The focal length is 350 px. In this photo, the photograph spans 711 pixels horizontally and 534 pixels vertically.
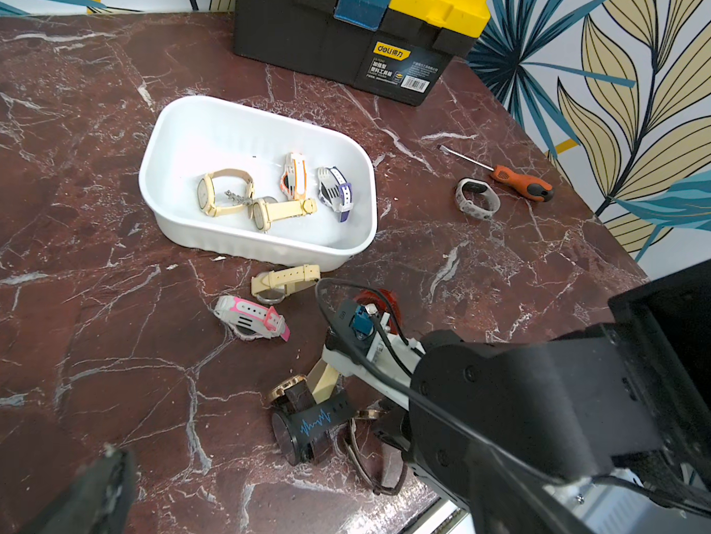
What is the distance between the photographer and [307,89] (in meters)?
0.545

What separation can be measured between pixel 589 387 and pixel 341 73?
54.6 centimetres

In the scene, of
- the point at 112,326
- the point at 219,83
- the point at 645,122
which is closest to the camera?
the point at 112,326

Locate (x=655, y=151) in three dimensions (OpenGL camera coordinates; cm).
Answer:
(47.3, 17.5, -64.6)

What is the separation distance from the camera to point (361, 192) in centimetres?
42.7

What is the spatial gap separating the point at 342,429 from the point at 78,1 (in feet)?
2.126

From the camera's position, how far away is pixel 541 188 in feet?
2.006

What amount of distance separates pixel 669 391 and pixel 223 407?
0.966 ft

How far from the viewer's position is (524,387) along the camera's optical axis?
0.442 feet

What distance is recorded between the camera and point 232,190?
1.324ft

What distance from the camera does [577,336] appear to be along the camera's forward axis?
17.2 centimetres

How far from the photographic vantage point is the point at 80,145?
1.151 feet

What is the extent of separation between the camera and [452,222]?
536 mm

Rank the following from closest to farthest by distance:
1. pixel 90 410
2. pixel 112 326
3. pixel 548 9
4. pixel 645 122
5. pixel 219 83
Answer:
1. pixel 90 410
2. pixel 112 326
3. pixel 219 83
4. pixel 645 122
5. pixel 548 9

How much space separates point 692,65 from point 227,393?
2.489ft

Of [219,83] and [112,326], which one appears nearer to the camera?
[112,326]

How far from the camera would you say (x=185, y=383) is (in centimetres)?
29.9

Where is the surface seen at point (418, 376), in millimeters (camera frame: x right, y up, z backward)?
(29, -50, -179)

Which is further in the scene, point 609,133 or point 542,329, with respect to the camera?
point 609,133

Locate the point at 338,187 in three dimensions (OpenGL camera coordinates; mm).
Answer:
(-23, 89, -422)

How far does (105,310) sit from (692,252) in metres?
0.851

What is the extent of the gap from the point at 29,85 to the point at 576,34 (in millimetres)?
841

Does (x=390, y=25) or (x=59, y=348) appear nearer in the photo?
(x=59, y=348)
